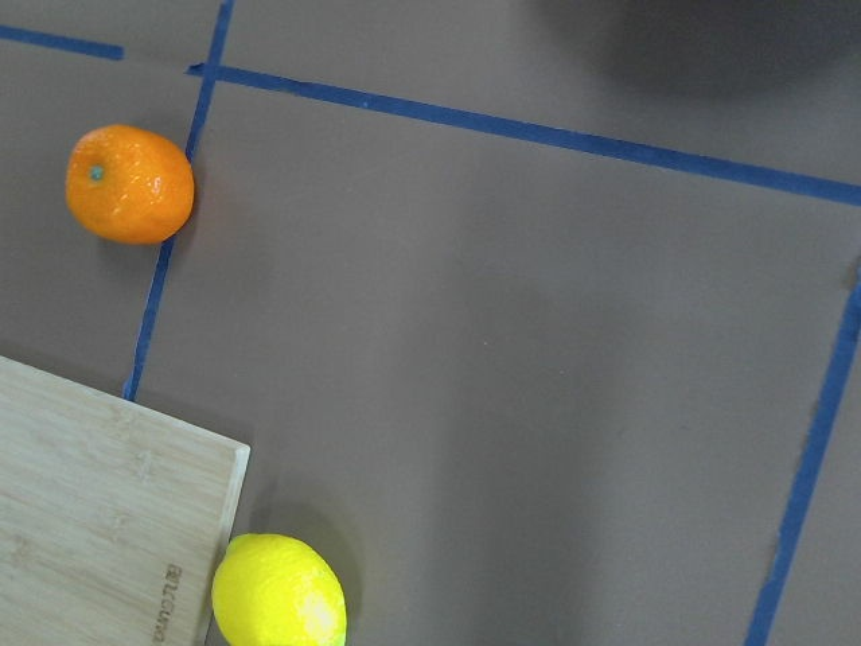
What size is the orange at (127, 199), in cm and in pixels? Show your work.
Real size ~ 7.0 cm
Edges: (119, 243), (142, 129)
Size in pixels = sqrt((142 - 119)**2 + (243 - 129)**2) = 116 px
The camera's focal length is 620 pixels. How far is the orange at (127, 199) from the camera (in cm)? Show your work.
Depth = focal length * real size / size in pixels = 620 * 7.0 / 116 = 37.4 cm
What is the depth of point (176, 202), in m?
0.39
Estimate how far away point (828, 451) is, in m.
0.32
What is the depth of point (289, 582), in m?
0.35
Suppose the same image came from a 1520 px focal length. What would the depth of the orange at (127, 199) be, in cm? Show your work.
Depth = focal length * real size / size in pixels = 1520 * 7.0 / 116 = 91.7 cm
